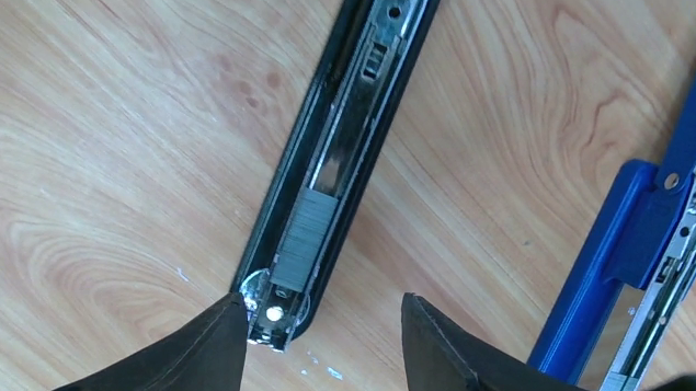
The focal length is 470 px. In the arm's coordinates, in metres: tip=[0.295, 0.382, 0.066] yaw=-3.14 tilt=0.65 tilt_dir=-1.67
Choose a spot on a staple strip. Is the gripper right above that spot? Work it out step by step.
Staple strip: at (299, 250)
Where the gripper would land: (302, 278)
Error right in the image ~ 0.000 m
Error up in the image ~ 0.009 m
Image right, in the arm's axes = (cos(yaw), sin(yaw)) = (cos(-3.14), sin(-3.14)) = (-1.000, -0.002)
Image up, in the arm's axes = (-sin(yaw), cos(yaw)) = (0.002, -1.000)
Move = error right * image right + error up * image up = 0.000 * (-1.000, -0.002) + 0.009 * (0.002, -1.000) = (0.000, -0.009) m
New position = tip + move = (0.295, 0.382) + (0.000, -0.009) = (0.295, 0.373) m
Length of the move = sqrt(0.000**2 + (-0.009)**2) = 0.009 m
Lined up (within 0.02 m)? 0.009 < 0.02, so yes
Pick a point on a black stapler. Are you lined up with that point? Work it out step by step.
Black stapler: at (338, 153)
Where the gripper would land: (302, 278)
Error right in the image ~ 0.015 m
Error up in the image ~ 0.046 m
Image right, in the arm's axes = (cos(yaw), sin(yaw)) = (cos(-3.14), sin(-3.14)) = (-1.000, -0.002)
Image up, in the arm's axes = (-sin(yaw), cos(yaw)) = (0.002, -1.000)
Move = error right * image right + error up * image up = 0.015 * (-1.000, -0.002) + 0.046 * (0.002, -1.000) = (-0.015, -0.046) m
New position = tip + move = (0.295, 0.382) + (-0.015, -0.046) = (0.280, 0.336) m
Length of the move = sqrt((-0.015)**2 + (-0.046)**2) = 0.048 m
Lined up (within 0.02 m)? 0.048 >= 0.02, so no
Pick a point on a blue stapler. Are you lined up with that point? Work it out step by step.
Blue stapler: at (675, 210)
Where the gripper would land: (302, 278)
Error right in the image ~ 0.135 m
Error up in the image ~ 0.026 m
Image right, in the arm's axes = (cos(yaw), sin(yaw)) = (cos(-3.14), sin(-3.14)) = (-1.000, -0.002)
Image up, in the arm's axes = (-sin(yaw), cos(yaw)) = (0.002, -1.000)
Move = error right * image right + error up * image up = 0.135 * (-1.000, -0.002) + 0.026 * (0.002, -1.000) = (-0.135, -0.026) m
New position = tip + move = (0.295, 0.382) + (-0.135, -0.026) = (0.160, 0.356) m
Length of the move = sqrt((-0.135)**2 + (-0.026)**2) = 0.137 m
Lined up (within 0.02 m)? 0.137 >= 0.02, so no
